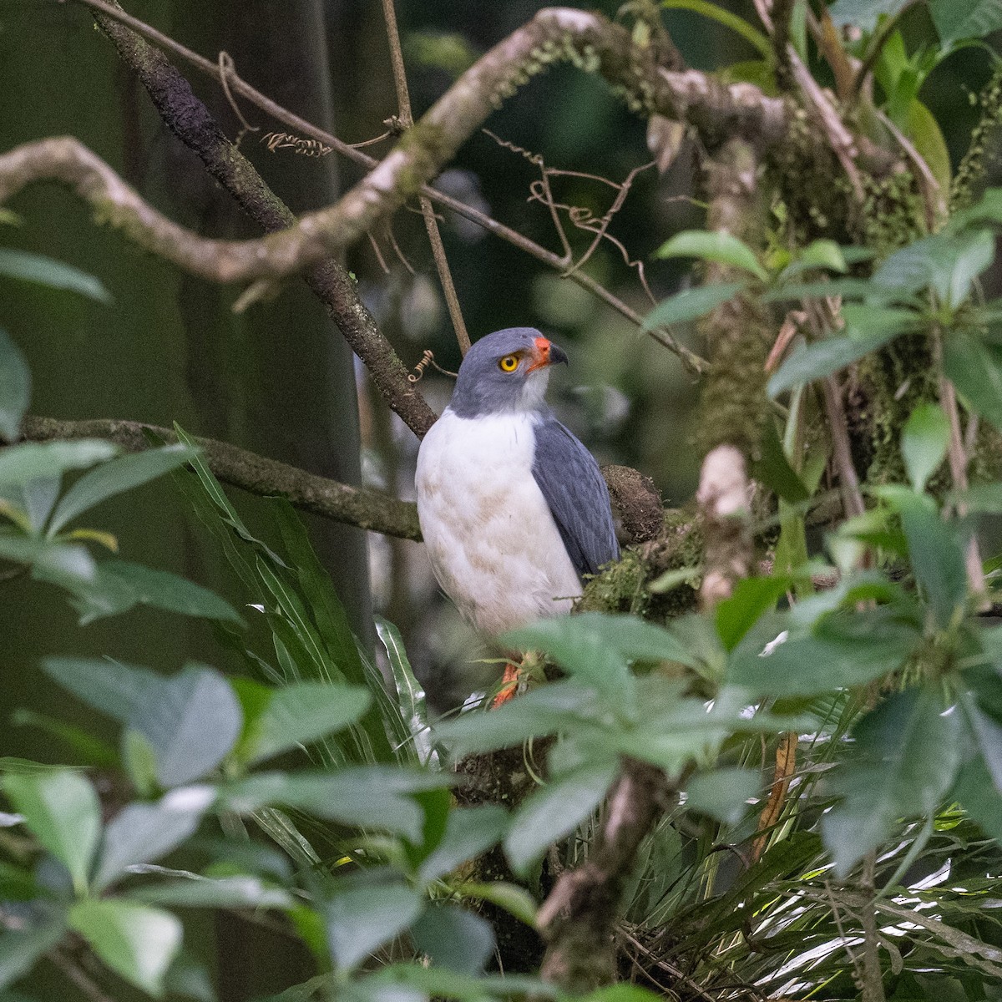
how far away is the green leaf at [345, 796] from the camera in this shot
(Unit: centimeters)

109.3 centimeters

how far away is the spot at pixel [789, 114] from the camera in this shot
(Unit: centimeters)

134.5 centimeters

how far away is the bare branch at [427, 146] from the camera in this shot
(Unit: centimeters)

124.3 centimeters

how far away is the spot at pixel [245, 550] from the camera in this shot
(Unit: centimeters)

179.8 centimeters

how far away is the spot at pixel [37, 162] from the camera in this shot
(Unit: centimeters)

119.0 centimeters

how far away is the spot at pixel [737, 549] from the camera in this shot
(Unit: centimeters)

124.1 centimeters

